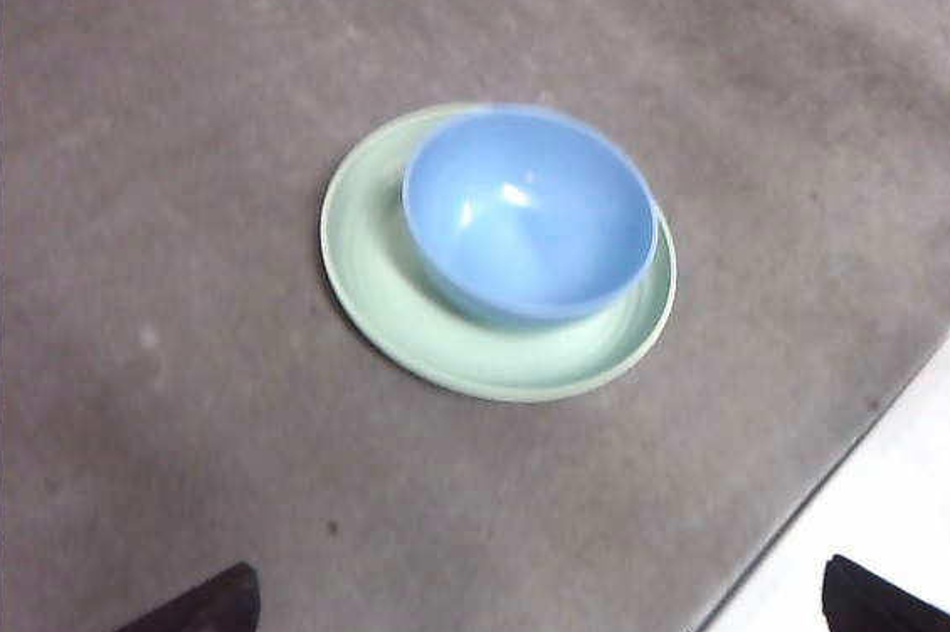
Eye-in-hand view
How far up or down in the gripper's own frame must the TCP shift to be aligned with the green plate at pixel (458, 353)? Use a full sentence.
The up/down offset of the green plate at pixel (458, 353) from the tool axis, in the gripper's frame, is 4.9 cm down.
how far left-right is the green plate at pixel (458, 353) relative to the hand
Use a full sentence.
Centering the tool tip on the green plate at pixel (458, 353) calls for a sideways translation of 4.7 cm left.
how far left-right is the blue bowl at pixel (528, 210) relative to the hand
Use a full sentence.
Centering the tool tip on the blue bowl at pixel (528, 210) calls for a sideways translation of 1.0 cm left.
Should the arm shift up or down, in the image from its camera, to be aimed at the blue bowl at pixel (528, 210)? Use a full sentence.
In my own camera frame, to point at the blue bowl at pixel (528, 210) I have to go up.
